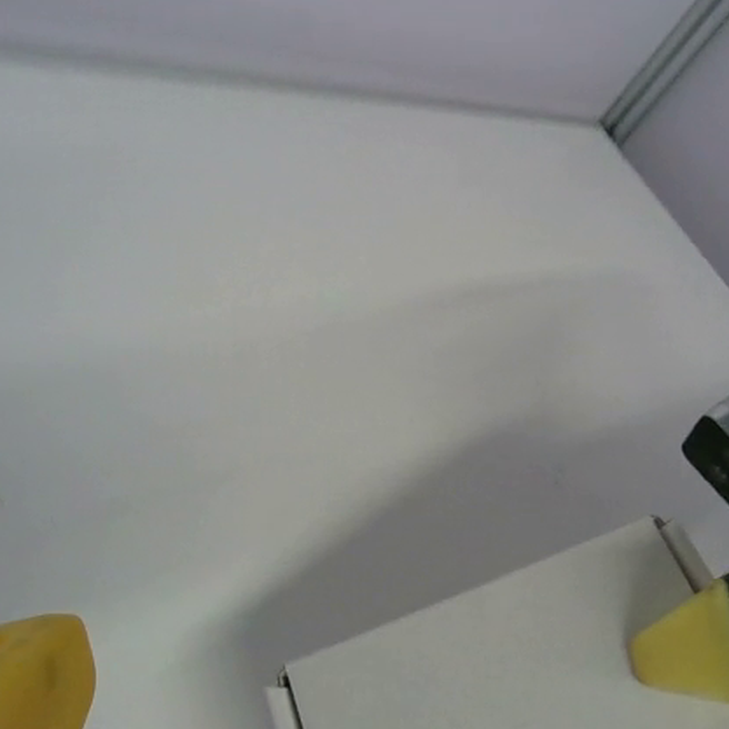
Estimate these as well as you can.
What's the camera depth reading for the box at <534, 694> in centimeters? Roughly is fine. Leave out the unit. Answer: 23
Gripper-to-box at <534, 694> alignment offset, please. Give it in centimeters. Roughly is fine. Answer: right 3, then down 12
